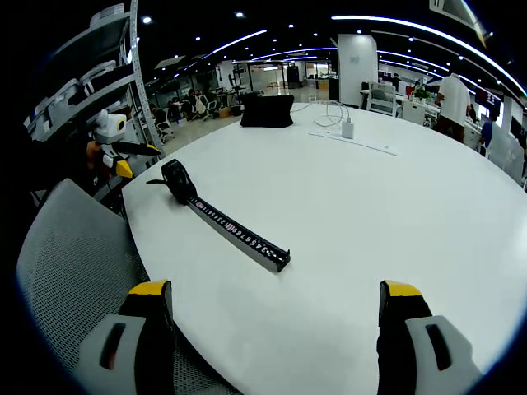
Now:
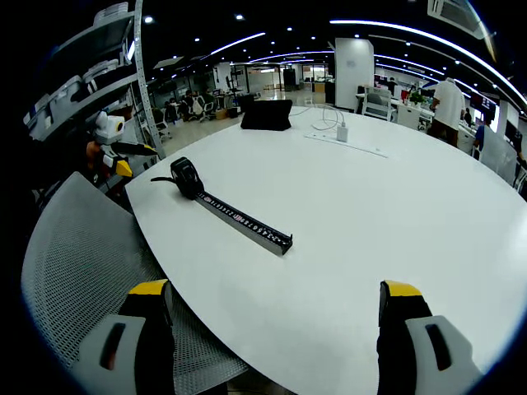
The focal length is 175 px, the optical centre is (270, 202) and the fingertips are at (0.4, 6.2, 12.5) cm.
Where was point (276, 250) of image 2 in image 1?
[271, 267]
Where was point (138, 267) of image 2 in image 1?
[131, 274]
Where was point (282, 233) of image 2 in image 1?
[278, 247]
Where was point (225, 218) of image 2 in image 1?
[216, 227]
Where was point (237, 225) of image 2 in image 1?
[229, 236]
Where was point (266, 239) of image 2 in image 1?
[260, 253]
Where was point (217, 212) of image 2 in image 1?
[209, 220]
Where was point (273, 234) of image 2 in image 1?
[268, 248]
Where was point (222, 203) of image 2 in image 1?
[214, 210]
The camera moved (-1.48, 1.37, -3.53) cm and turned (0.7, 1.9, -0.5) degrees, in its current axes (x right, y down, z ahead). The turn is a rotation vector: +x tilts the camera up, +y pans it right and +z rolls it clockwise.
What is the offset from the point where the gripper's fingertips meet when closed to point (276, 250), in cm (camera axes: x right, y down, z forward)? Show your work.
Same point in image 1: (271, 267)
Lens distortion: too large to triangulate
Depth: about 25.0 cm
Right of the camera = (x - centre x) * depth / focal length = (276 - 270) * 25.0 / 175 = 0.9 cm
Down from the camera = (y - centre y) * depth / focal length = (250 - 202) * 25.0 / 175 = 6.9 cm
Offset = (right, down, depth) - fingertips = (0.9, 6.9, 25.0) - (0.4, 6.2, 12.5) = (0.5, 0.7, 12.5) cm
Is that point where the fingertips would close? no
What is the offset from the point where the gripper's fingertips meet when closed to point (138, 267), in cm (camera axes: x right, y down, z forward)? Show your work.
Same point in image 1: (131, 274)
Lens distortion: too large to triangulate
Depth: about 23.0 cm
Right of the camera: about -23.4 cm
Down from the camera: about 11.4 cm
Offset = (right, down, depth) - fingertips = (-23.4, 11.4, 23.0) - (0.4, 6.2, 12.5) = (-23.8, 5.2, 10.5) cm
Is that point where the fingertips would close? no
